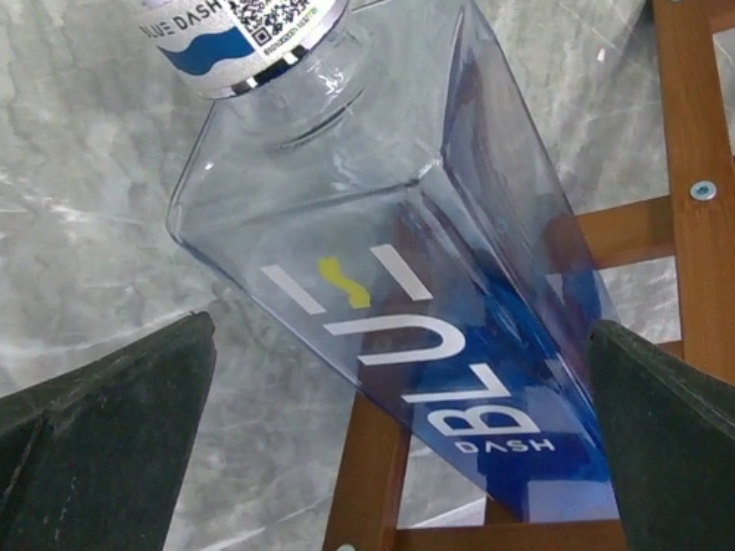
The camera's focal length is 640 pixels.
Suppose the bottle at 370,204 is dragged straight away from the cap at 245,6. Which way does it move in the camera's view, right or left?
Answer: right
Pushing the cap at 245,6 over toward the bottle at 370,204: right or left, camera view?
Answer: right
